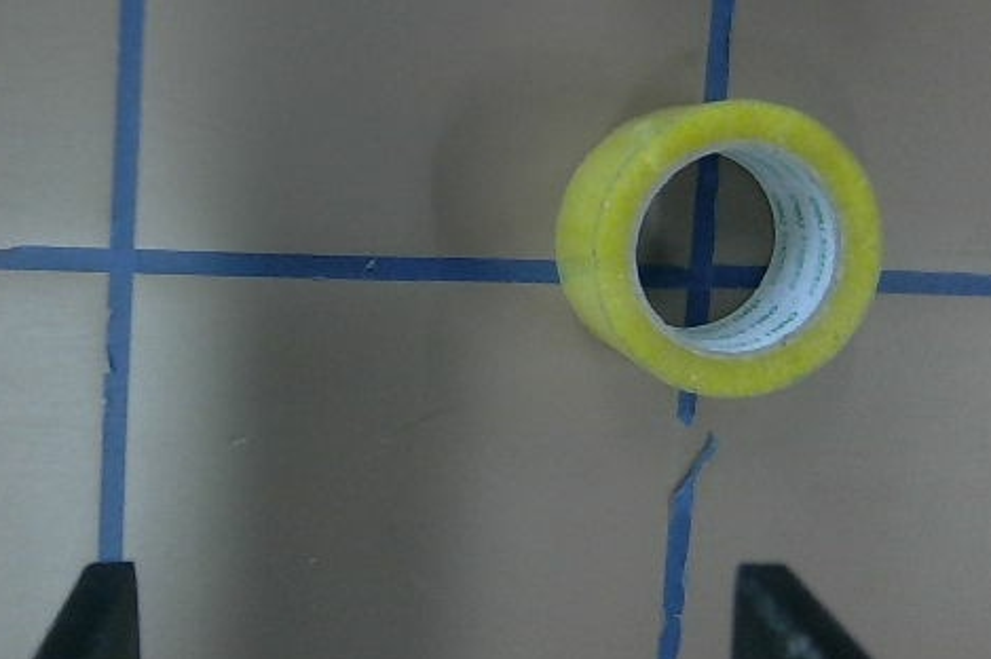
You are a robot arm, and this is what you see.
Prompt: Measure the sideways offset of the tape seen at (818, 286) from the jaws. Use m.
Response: Right: 0.164 metres.

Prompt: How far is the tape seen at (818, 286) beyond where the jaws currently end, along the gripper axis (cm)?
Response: 21.9 centimetres.

